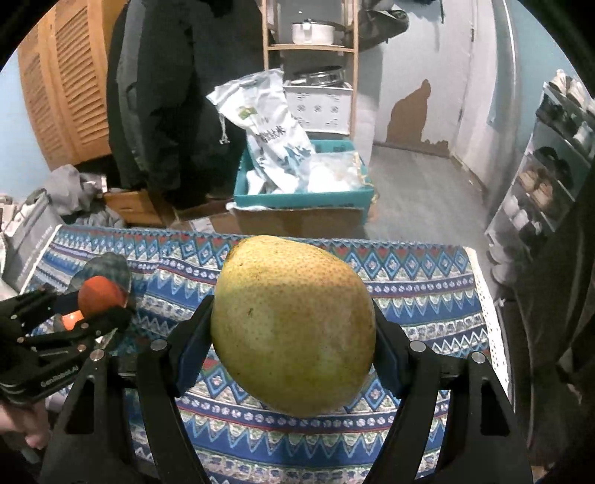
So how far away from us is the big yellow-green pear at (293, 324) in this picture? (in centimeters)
7.6 cm

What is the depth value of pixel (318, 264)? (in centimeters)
9.0 cm

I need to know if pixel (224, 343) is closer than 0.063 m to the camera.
no

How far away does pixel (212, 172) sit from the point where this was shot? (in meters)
0.704 m

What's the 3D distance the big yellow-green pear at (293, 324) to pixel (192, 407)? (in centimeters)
27.4 cm

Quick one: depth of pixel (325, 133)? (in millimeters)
709 mm

